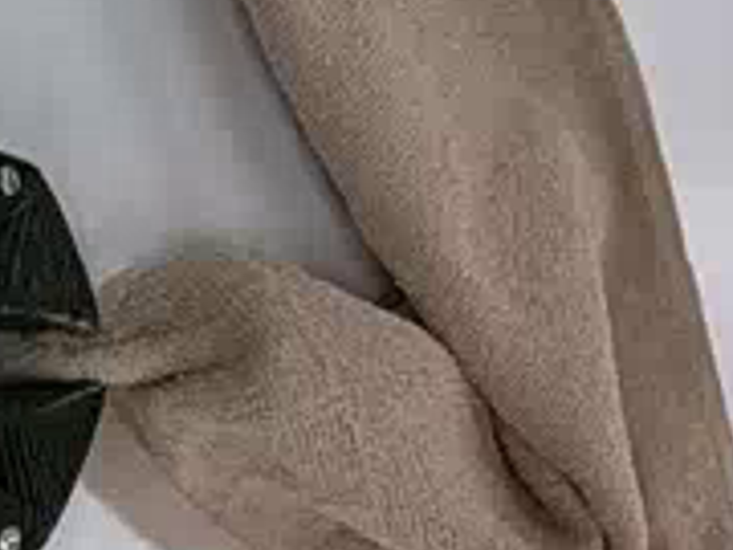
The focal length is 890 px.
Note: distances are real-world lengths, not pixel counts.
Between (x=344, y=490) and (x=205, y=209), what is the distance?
0.09 meters

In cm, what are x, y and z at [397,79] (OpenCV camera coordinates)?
(0.9, -5.6, 25.9)

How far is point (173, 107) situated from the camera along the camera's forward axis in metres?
0.25

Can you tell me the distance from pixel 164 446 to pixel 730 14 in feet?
1.32

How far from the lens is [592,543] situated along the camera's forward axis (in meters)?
0.27

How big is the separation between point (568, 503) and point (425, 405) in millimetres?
65

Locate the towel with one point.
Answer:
(474, 177)

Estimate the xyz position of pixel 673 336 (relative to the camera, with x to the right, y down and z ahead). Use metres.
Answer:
(0.111, 0.022, 0.316)

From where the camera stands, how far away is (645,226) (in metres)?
0.31

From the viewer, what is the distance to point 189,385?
22.4 centimetres

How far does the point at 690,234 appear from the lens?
0.43 metres

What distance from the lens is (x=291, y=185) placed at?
10.75 inches

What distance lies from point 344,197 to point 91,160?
85 millimetres

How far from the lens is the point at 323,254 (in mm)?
279

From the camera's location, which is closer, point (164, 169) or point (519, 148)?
point (164, 169)

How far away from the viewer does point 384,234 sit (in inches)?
10.51

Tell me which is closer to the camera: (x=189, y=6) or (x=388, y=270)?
(x=189, y=6)

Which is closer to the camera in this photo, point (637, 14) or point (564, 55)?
point (564, 55)
